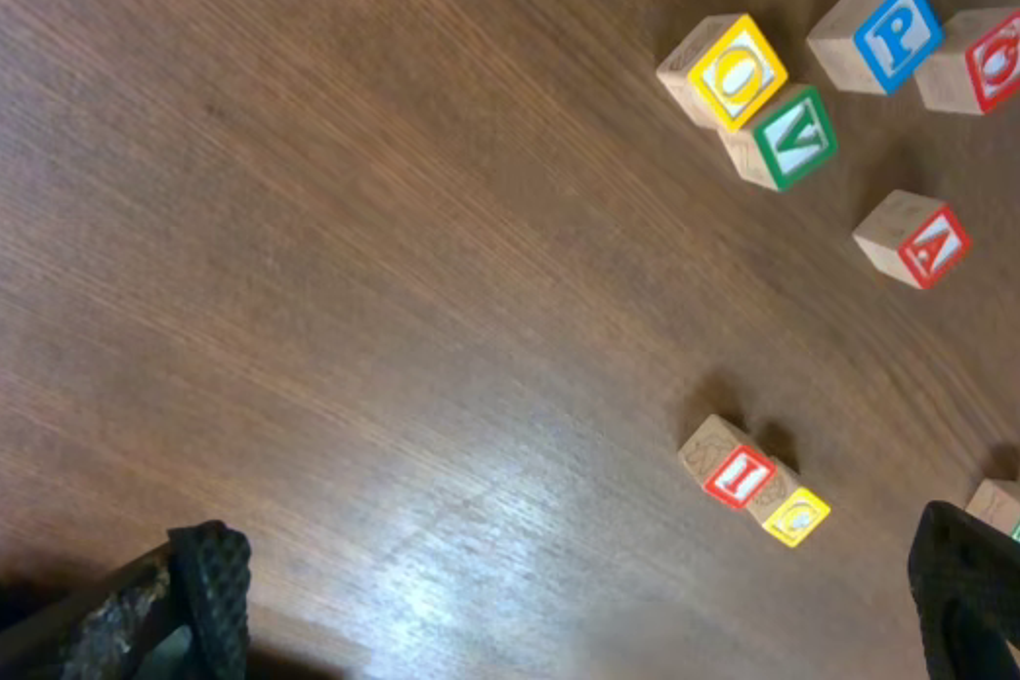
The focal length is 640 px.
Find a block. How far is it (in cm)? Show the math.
Location: (913, 239)
Edges: (879, 204), (947, 272)
Span in pixels = sqrt((947 - 879)^2 + (272 - 204)^2) = 96 px
Physical span ≈ 4.3 cm
Depth = focal length * physical span / span in pixels = 640 * 4.3 / 96 = 28.7 cm
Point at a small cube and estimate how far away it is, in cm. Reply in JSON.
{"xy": [782, 145], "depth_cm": 24.6}
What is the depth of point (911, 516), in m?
0.403
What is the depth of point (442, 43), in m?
0.231
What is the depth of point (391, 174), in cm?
24.4
